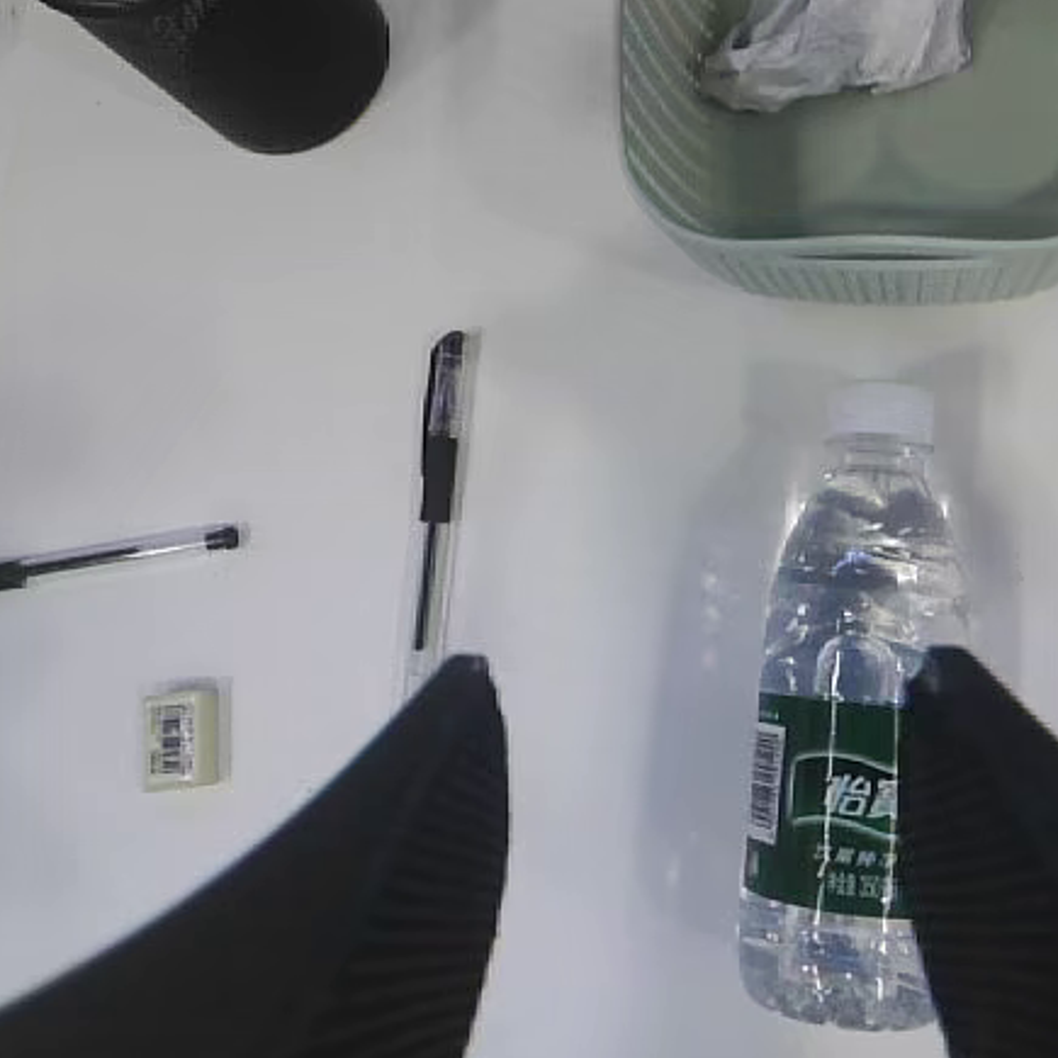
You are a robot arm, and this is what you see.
Query: Would you mind estimating how wide the small white barcoded block is?
Result: 2.3 cm
